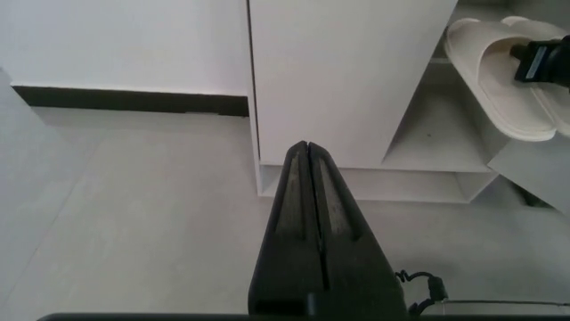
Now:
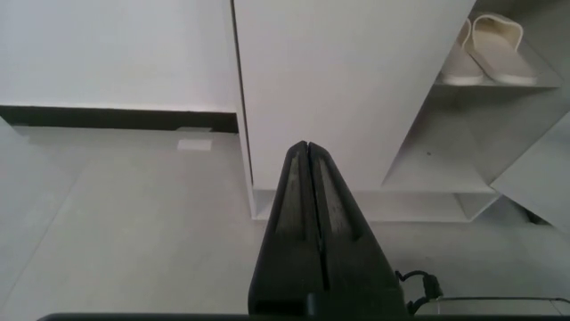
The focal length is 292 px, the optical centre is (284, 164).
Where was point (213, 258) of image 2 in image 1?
[221, 231]
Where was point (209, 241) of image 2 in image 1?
[218, 215]
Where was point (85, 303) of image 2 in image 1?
[101, 269]
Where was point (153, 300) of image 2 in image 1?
[165, 268]
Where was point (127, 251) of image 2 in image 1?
[140, 223]
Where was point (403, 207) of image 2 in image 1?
[404, 187]
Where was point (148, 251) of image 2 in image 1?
[160, 224]
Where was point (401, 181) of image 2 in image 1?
[401, 159]
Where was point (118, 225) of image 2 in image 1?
[131, 199]
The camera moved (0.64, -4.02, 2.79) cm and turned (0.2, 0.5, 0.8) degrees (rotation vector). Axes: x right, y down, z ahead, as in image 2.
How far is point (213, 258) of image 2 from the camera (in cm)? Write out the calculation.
Match in image 1: (221, 231)
Lens distortion: small
Without the rotation = (221, 231) rotated by (-0.2, -0.5, -0.8) degrees = (219, 233)
Shift in y = 233 - 258 = -25 px
Pixels from centre = 233 - 164 = 69 px
Depth = (focal length * move down - pixels from centre * move ahead) / shift = (292 * (-4.02) - 69 * 2.79) / (-25) = (-1173.84 - 192.51) / (-25) = -1366.35 / (-25) = 54.7 cm
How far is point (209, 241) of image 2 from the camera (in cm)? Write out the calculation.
Match in image 1: (218, 215)
Lens distortion: small
Without the rotation = (218, 215) rotated by (-0.2, -0.5, -0.8) degrees = (216, 217)
Shift in y = 217 - 241 = -24 px
Pixels from centre = 217 - 164 = 53 px
Depth = (focal length * move down - pixels from centre * move ahead) / shift = (292 * (-4.02) - 53 * 2.79) / (-24) = (-1173.84 - 147.87) / (-24) = -1321.71 / (-24) = 55.1 cm
